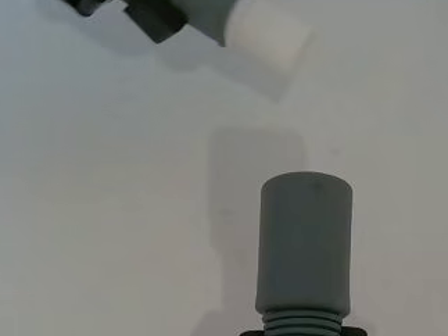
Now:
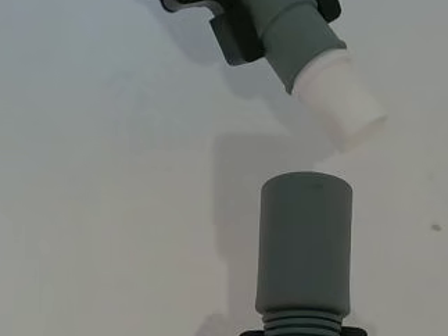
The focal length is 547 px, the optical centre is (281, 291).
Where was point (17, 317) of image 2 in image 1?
out of view
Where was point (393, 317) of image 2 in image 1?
hidden
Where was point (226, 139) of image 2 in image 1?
[78, 153]
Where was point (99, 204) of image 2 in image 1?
out of view
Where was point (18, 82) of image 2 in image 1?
out of view
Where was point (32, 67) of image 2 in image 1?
out of view
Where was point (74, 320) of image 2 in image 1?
out of view
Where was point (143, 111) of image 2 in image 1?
out of view
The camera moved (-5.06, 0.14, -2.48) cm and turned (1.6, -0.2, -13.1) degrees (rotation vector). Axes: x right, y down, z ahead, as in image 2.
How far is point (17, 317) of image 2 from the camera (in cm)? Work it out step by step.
In image 1: out of view, so can't triangulate
Depth ≈ 23.4 cm
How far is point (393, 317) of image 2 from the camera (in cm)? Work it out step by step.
In image 1: hidden, so can't triangulate
Depth ≈ 27.3 cm
